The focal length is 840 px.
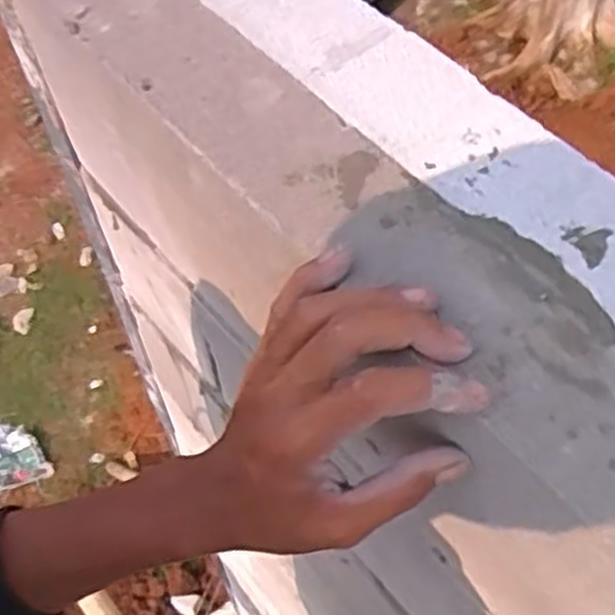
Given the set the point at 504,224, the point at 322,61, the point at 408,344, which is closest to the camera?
the point at 408,344

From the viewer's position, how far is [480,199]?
430 mm

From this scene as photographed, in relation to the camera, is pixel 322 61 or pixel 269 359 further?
pixel 322 61

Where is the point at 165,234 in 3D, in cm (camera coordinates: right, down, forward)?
(-10.7, -5.5, 62.5)

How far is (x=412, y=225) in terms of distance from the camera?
16.66 inches

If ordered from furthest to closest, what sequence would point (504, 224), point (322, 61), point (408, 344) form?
point (322, 61), point (504, 224), point (408, 344)

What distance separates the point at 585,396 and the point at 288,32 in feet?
0.90

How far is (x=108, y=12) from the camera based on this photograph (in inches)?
20.50

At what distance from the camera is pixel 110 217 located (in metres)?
0.73

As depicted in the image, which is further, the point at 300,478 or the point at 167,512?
the point at 167,512

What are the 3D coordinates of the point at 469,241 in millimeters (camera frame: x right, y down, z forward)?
(79, -32, 417)

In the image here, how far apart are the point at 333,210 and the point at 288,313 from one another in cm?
6.6

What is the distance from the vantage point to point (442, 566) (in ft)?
1.76

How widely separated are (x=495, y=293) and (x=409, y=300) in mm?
46

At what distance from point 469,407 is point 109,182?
1.325 ft

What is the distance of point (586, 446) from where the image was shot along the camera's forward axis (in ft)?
1.17

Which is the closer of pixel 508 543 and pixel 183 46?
pixel 508 543

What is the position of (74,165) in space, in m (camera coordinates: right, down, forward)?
(-0.205, -0.126, 0.727)

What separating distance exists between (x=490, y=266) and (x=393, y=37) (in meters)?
0.17

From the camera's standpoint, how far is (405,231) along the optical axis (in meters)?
0.42

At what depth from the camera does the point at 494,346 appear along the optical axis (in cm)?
38.5

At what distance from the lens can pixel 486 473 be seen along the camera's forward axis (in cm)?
39.1

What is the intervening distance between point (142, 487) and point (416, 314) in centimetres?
17.5
